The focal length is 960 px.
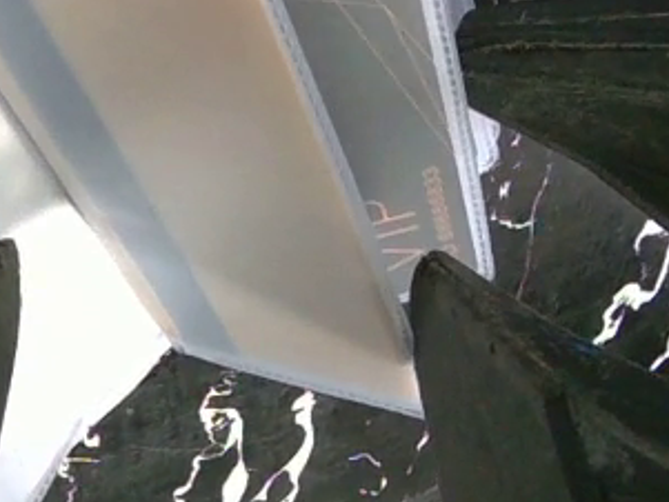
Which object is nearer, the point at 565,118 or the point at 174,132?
the point at 174,132

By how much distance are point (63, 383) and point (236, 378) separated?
60 mm

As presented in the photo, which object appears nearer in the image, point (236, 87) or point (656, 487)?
point (656, 487)

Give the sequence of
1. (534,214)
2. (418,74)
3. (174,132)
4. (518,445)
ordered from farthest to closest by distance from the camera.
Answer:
1. (534,214)
2. (418,74)
3. (174,132)
4. (518,445)

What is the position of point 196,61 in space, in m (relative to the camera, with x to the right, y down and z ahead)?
(-0.017, -0.023, 0.114)

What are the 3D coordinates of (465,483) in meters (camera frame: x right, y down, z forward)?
(0.016, 0.028, 0.123)

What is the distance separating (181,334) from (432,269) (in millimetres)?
52

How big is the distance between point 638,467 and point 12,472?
118 mm

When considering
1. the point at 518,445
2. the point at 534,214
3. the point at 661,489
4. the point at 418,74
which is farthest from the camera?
the point at 534,214

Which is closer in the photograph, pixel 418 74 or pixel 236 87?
pixel 236 87

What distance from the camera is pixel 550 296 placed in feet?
0.884

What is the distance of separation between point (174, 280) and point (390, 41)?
0.052m

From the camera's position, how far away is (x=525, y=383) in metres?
0.099

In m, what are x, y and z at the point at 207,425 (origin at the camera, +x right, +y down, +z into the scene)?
(-0.029, 0.039, 0.220)

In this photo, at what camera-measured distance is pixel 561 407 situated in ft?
0.299

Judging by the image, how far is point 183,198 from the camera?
0.450 ft

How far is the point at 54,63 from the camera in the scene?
0.125m

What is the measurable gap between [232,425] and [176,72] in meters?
0.125

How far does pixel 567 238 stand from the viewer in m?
0.259

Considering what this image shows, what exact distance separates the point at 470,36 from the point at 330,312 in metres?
0.050

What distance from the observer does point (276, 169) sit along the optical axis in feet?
0.408

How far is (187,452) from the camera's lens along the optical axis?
221 mm

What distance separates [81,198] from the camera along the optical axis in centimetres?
14.7
